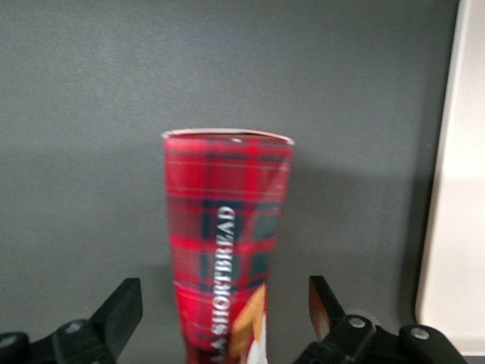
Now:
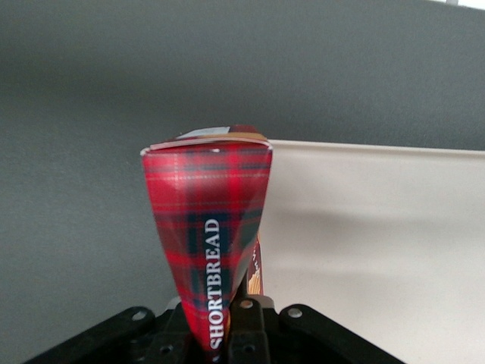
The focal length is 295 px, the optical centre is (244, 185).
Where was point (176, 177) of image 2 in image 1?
moved
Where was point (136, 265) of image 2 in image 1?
[380, 120]
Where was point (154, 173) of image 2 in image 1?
moved
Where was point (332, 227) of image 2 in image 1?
out of view
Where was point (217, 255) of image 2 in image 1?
moved
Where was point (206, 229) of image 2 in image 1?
moved
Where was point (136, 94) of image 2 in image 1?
out of view
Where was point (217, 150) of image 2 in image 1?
moved
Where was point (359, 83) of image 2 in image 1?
out of view
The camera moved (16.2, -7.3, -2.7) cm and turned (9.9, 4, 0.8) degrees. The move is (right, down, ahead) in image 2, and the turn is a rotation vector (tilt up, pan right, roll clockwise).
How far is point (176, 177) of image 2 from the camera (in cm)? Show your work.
In image 1: it moved, so can't triangulate
Estimated depth ~ 9.3 cm
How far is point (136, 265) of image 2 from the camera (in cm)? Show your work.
In image 1: (380, 120)
Lens distortion: small
Without the rotation = (380, 120) rotated by (-9.9, -4, -0.8) degrees = (352, 171)
Disparity in x = 352 - 136 = 216 px
Pixels from centre = 352 - 244 = 108 px
Depth = (focal length * move right - pixels from centre * move ahead) / disparity = (295 * 16.2 - 108 * (-2.7)) / 216 = (4779 - (-291.6)) / 216 = 5070.6 / 216 = 23.5 cm
